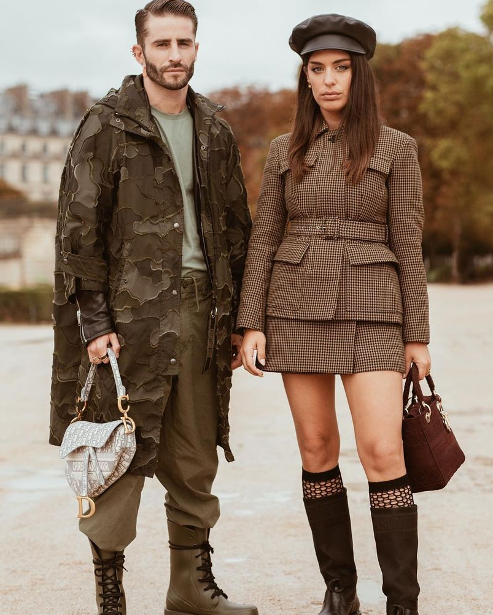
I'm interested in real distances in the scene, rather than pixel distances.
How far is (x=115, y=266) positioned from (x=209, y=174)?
1.62 feet

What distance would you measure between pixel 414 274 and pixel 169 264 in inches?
34.7

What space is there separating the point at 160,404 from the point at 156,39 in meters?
1.31

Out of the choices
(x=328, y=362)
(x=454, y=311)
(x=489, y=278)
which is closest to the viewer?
(x=328, y=362)

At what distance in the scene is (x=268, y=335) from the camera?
3888mm

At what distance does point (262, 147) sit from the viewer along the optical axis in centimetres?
5493

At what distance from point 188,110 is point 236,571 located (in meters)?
2.11

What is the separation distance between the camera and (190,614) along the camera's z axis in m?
4.17

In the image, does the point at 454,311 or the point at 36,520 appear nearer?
the point at 36,520

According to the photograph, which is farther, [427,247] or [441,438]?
[427,247]

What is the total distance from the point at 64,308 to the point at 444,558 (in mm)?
2240

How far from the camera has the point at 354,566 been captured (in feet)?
13.2

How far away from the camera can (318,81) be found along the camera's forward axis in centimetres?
383

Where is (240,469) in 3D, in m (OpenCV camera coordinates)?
(-0.04, 1.11, 7.29)

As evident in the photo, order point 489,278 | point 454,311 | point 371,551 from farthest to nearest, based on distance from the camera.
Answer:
point 489,278
point 454,311
point 371,551

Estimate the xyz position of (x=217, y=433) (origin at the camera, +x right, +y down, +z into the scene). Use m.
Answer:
(-0.11, 0.49, 4.12)

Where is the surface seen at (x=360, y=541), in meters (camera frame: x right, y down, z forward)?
(0.57, 1.18, 5.35)

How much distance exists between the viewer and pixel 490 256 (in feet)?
175

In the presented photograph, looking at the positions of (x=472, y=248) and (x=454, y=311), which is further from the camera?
(x=472, y=248)

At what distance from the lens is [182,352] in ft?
12.9

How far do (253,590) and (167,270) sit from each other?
1.54 meters

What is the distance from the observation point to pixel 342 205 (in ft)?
12.5

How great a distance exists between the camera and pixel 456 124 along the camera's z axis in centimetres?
4626
